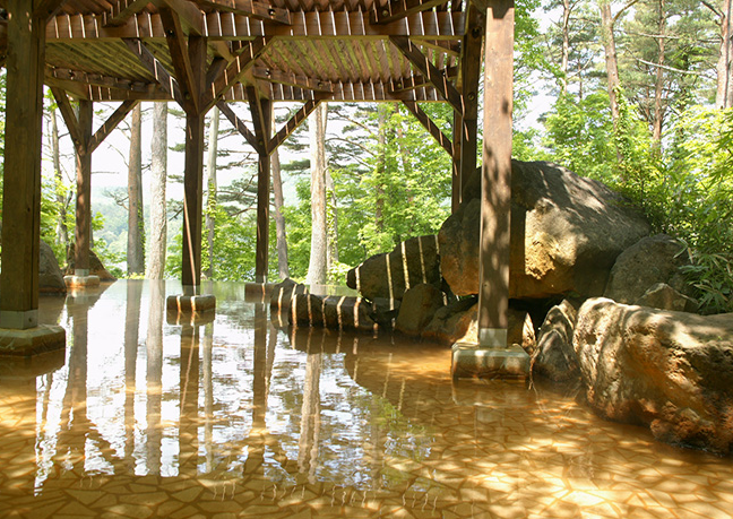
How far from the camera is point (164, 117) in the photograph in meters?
18.3

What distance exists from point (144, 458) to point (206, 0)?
5406mm

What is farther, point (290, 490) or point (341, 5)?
point (341, 5)

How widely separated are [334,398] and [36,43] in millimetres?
4264

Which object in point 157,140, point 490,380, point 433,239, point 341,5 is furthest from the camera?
point 157,140

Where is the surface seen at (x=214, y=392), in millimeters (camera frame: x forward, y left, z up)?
(4061, 1108, -972)

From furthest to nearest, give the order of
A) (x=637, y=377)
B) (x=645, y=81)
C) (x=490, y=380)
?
(x=645, y=81), (x=490, y=380), (x=637, y=377)

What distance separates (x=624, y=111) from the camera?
1410 centimetres

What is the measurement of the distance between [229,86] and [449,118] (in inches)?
455

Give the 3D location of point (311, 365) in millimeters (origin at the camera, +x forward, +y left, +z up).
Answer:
(5116, 504, -977)

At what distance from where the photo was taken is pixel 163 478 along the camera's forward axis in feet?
8.38

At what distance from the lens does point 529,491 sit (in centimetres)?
255

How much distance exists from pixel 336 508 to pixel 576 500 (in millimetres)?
1063

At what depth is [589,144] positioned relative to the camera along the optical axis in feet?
51.4

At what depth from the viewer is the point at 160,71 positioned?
8769mm

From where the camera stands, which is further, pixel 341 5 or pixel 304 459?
pixel 341 5

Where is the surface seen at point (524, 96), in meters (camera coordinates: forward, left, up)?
(17.63, -5.04, 5.20)

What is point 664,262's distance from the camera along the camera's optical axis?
5319 millimetres

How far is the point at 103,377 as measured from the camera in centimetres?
439

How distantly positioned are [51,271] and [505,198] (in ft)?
28.4

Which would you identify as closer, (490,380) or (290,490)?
(290,490)

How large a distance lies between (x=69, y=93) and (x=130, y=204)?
413 inches

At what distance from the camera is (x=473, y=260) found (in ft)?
20.0
